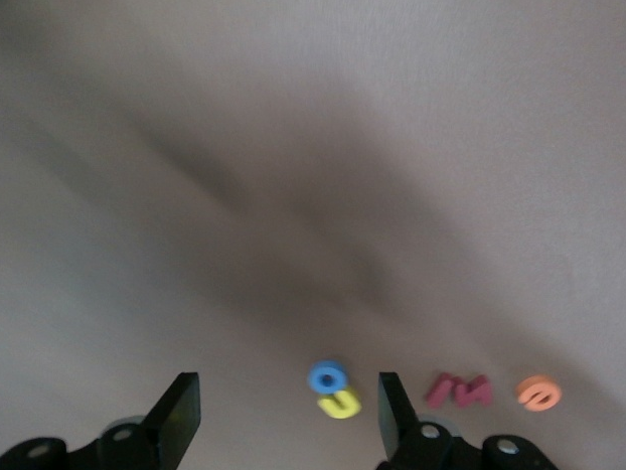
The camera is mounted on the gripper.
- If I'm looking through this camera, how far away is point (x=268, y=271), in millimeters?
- 243 mm
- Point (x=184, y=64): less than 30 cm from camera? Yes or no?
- Yes
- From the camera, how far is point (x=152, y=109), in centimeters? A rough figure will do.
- 21 cm
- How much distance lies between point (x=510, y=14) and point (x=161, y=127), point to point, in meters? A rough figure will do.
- 0.18 m
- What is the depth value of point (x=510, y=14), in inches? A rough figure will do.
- 7 in
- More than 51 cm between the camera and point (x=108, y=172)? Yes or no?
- No
